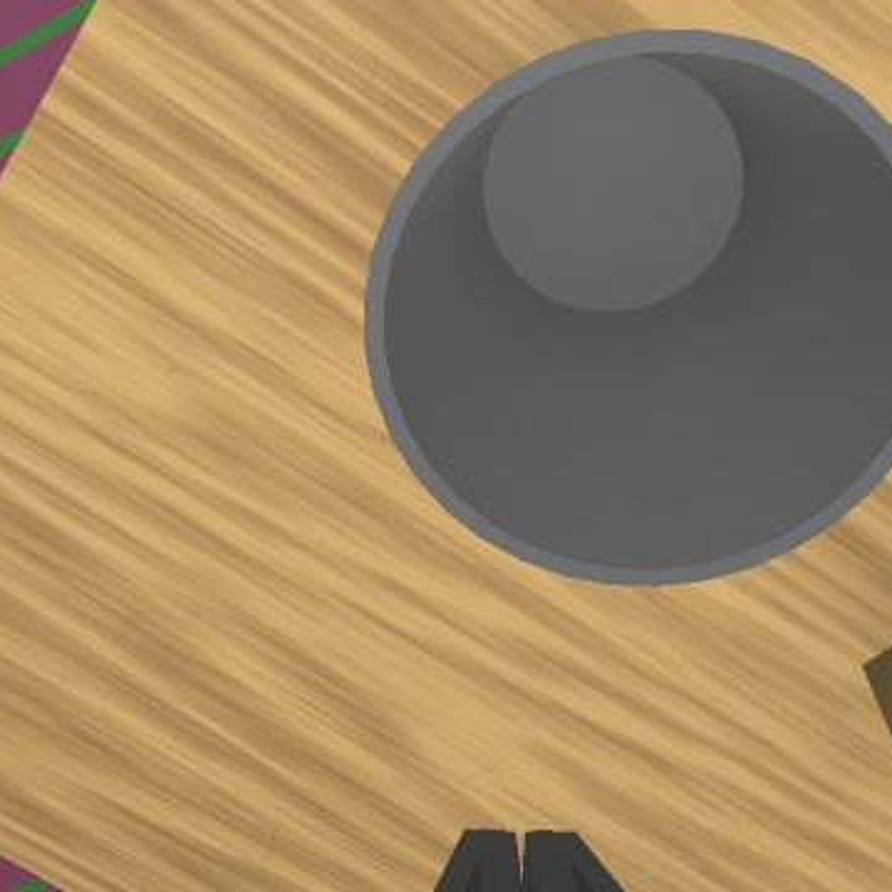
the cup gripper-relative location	4 centimetres right, 1 centimetre up and 19 centimetres forward.
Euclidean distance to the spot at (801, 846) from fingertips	27 centimetres.
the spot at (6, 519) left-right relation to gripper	Left.
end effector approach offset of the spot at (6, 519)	22 centimetres.
